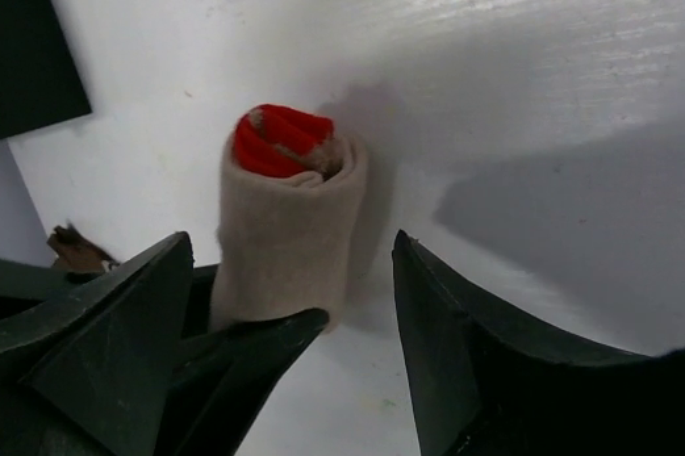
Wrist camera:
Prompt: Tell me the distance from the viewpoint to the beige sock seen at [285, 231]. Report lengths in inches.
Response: It's 5.8 in away.

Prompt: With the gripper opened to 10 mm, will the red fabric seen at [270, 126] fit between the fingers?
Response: No

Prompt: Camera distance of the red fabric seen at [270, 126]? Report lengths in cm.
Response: 15.2 cm or so.

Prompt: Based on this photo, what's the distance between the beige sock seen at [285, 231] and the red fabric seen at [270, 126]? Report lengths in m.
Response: About 0.031 m.

